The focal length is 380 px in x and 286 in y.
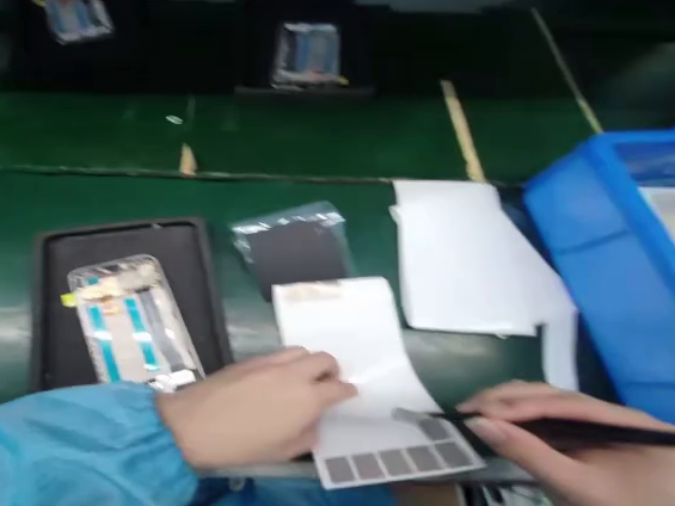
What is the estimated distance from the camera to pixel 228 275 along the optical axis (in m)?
0.33

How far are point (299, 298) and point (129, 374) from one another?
0.16 meters

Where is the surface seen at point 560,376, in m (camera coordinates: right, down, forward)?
(0.174, 0.138, 0.379)

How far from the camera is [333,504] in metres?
0.40

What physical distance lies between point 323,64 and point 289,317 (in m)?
0.40

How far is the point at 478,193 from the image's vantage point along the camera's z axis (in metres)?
0.44

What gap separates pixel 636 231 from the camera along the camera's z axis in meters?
0.36

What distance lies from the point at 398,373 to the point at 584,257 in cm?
21.1

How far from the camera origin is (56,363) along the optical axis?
244 millimetres

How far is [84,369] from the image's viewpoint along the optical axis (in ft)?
0.82

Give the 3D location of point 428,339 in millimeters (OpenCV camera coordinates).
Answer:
(72, 101, 363)

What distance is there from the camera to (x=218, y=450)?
193 mm

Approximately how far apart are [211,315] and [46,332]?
0.14 meters

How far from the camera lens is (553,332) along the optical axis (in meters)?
0.40

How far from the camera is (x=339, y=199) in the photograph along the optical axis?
0.40m

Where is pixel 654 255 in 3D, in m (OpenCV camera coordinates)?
(0.212, 0.004, 0.351)

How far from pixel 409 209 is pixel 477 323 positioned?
0.491 feet

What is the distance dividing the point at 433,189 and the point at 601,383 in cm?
26.1
